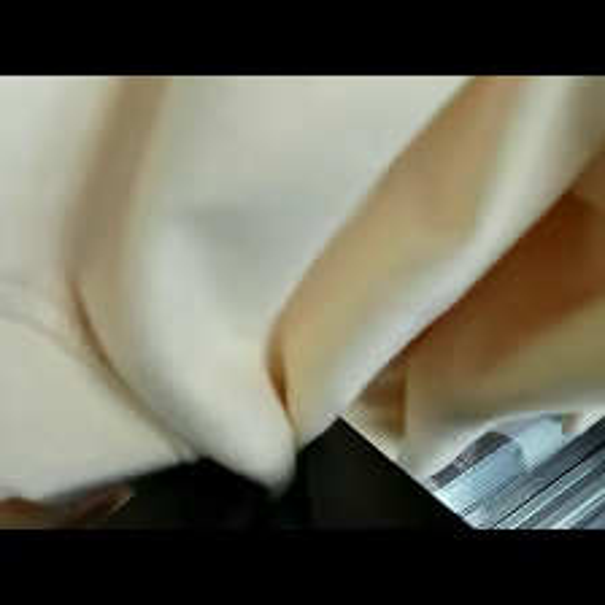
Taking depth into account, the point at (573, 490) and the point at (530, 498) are 0.03 m apart.
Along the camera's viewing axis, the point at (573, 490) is 0.37 m out.
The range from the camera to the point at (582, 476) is 0.38 m.
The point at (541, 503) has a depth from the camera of 0.37 m.
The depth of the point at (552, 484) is 0.37 m.
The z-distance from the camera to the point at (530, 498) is 0.37 m.
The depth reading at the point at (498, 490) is 0.33 m.
